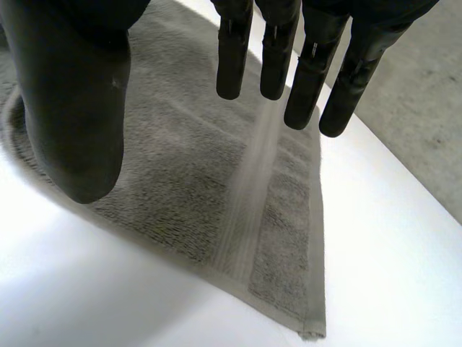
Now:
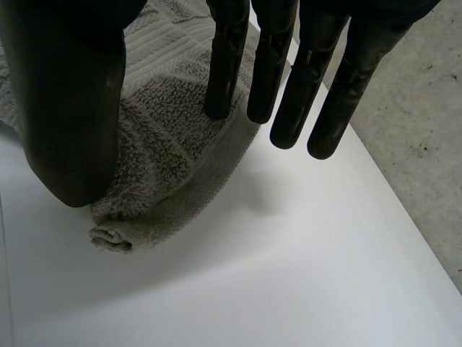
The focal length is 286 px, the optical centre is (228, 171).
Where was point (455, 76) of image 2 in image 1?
[453, 78]
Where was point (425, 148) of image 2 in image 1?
[438, 141]
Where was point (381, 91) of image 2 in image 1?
[391, 97]
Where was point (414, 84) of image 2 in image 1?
[419, 88]
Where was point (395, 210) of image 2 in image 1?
[423, 199]
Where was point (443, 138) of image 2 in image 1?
[452, 130]
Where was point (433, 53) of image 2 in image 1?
[430, 60]
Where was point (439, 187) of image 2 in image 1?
[456, 171]
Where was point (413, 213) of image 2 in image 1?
[438, 195]
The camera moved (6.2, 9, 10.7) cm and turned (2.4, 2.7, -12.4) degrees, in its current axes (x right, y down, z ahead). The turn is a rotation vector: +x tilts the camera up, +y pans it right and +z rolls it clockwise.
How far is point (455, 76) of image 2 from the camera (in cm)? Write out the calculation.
Same point in image 1: (453, 78)
Lens distortion: small
Corrected for the turn = (453, 78) rotated by (-2.4, -2.7, 12.4) degrees = (443, 141)
Disparity in y = 141 − 76 = 65 px
Pixels from centre = 141 − 171 = -30 px
Depth = (focal length × move down − pixels from centre × move ahead) ÷ disparity = (286 × 9 − (-30) × 10.7) ÷ 65 = (2574 − (-321)) ÷ 65 = 2895 ÷ 65 = 44.5 cm
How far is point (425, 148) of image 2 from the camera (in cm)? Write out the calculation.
Same point in image 1: (438, 141)
Lens distortion: small
Corrected for the turn = (438, 141) rotated by (-2.4, -2.7, 12.4) degrees = (418, 197)
Disparity in y = 197 − 148 = 49 px
Pixels from centre = 197 − 171 = 26 px
Depth = (focal length × move down − pixels from centre × move ahead) ÷ disparity = (286 × 9 − 26 × 10.7) ÷ 49 = (2574 − 278.2) ÷ 49 = 2295.8 ÷ 49 = 46.9 cm
